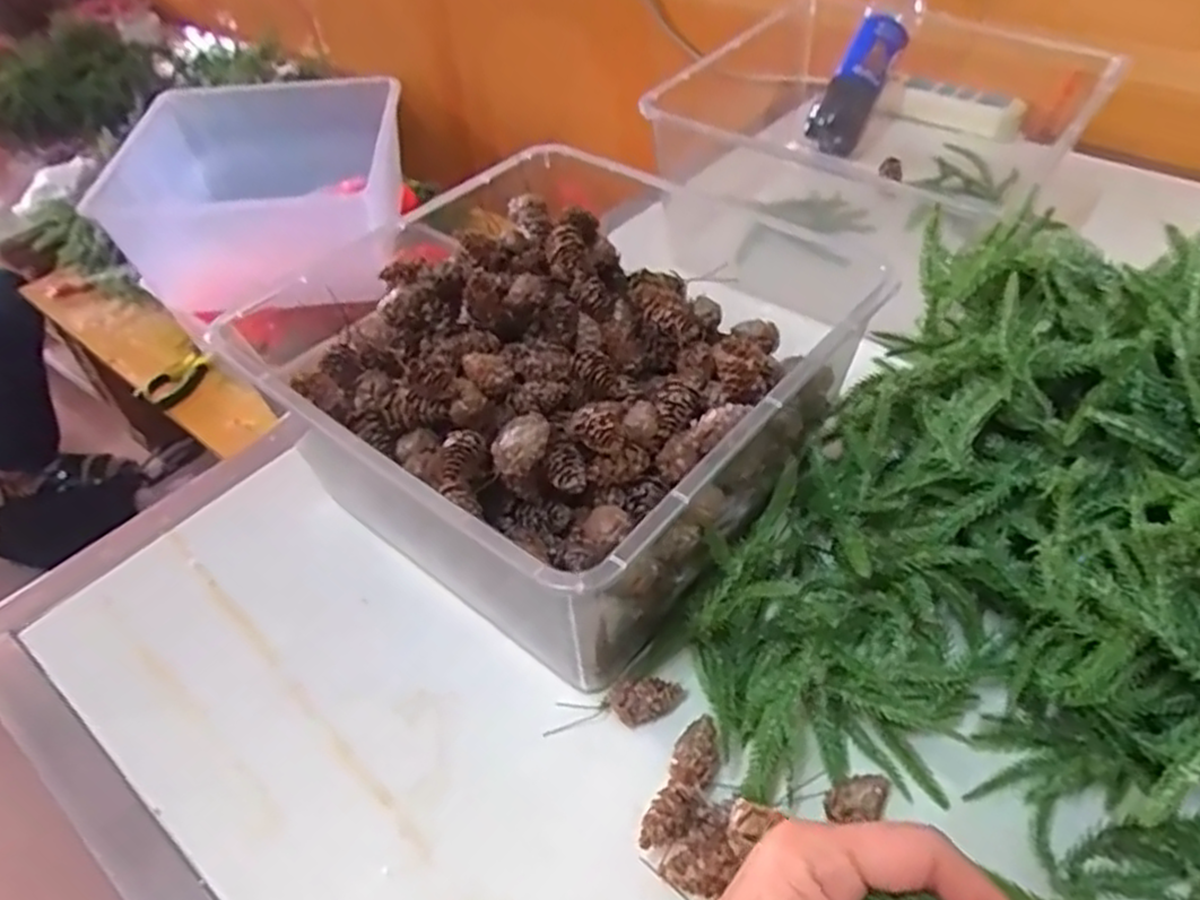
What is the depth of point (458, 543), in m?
0.434
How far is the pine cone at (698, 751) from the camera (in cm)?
39.9
